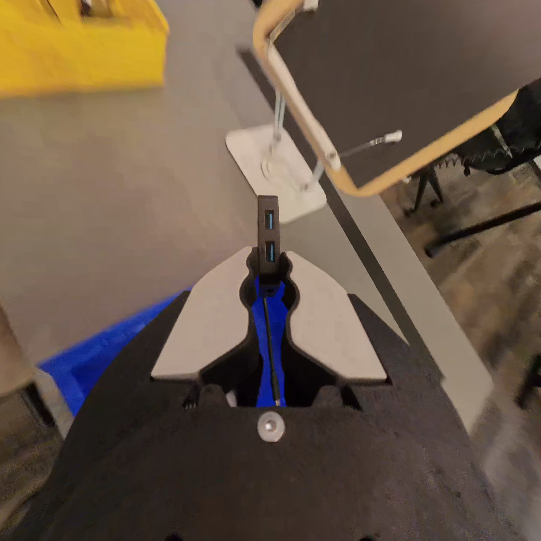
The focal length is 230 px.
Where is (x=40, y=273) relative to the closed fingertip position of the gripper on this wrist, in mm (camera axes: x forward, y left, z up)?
(161, 309, -15)

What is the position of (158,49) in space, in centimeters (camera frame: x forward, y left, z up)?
(40.0, 19.7, 38.9)

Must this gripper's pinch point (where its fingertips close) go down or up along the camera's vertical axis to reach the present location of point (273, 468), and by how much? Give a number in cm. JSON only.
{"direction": "down", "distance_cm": 4.8}

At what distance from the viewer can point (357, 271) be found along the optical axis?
515 mm

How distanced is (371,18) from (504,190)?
134.60 inches

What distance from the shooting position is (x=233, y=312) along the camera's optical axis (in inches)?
3.26

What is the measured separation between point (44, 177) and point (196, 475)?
47.3 centimetres

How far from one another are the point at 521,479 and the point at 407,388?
8.275 ft

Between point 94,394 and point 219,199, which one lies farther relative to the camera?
point 219,199

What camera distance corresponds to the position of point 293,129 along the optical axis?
56.8 cm

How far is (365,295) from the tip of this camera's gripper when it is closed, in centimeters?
42.5

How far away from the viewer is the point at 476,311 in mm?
1776

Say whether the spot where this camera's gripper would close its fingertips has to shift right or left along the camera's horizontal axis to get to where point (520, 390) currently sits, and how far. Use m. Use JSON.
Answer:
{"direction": "right", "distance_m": 1.888}

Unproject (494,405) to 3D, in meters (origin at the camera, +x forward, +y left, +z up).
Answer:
(1.572, -1.555, -0.934)

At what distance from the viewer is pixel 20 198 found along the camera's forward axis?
1.051 feet

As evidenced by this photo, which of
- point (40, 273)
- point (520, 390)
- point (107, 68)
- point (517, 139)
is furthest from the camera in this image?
point (520, 390)

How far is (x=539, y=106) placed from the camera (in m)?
1.301

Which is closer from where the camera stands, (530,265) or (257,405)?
(257,405)

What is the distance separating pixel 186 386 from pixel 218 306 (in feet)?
0.100

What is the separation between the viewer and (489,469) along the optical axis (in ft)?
4.603

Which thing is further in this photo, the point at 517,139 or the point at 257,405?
the point at 517,139

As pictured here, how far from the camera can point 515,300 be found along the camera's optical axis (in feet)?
6.642

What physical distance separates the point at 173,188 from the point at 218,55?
15.60 inches

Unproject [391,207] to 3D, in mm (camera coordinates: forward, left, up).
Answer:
(1726, -920, 479)

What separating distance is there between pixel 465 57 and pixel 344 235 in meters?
0.317

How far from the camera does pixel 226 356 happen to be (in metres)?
0.067

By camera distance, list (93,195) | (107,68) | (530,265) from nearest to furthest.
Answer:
(93,195)
(107,68)
(530,265)
